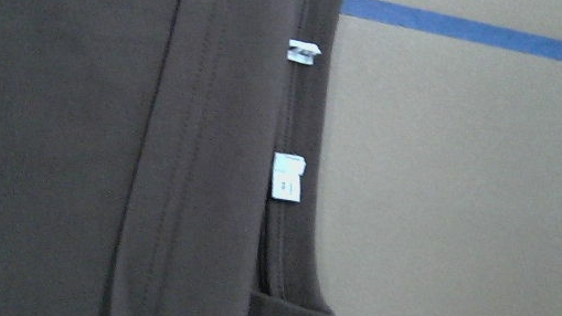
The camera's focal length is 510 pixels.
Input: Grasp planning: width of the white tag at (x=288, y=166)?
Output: Approximately 12 millimetres.
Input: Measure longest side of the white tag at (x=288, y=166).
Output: Approximately 18 millimetres.
